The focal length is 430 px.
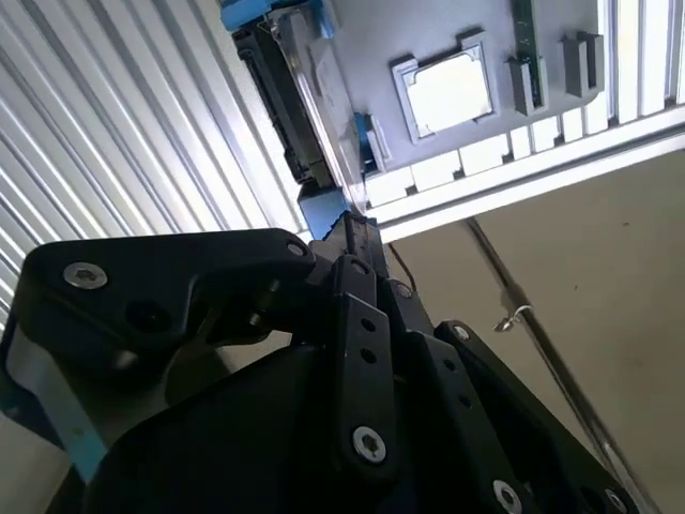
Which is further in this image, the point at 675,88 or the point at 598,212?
the point at 598,212

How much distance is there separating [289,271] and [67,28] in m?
0.29

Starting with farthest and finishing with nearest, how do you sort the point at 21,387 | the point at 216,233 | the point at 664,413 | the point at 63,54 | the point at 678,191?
the point at 664,413 → the point at 678,191 → the point at 63,54 → the point at 216,233 → the point at 21,387

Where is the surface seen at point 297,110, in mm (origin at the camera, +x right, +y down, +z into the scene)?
(-17, -56, 164)

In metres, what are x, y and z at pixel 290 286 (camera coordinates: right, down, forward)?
(-0.013, 0.008, 0.108)

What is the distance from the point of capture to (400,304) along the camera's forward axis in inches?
4.61

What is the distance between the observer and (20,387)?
0.07m

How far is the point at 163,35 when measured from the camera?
0.28 metres

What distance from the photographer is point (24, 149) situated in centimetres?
32.6

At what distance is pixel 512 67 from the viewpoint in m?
0.28

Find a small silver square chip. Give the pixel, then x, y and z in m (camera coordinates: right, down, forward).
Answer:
(448,92), at (0.073, -0.109, 0.285)

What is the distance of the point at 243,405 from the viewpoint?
0.07 meters

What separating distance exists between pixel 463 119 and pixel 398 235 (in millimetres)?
112

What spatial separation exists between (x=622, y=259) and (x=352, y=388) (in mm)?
1461

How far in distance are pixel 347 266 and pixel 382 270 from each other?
23 millimetres

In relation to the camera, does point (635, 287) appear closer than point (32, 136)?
No

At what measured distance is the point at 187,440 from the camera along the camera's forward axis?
0.200 feet

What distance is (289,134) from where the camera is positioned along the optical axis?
16.9cm
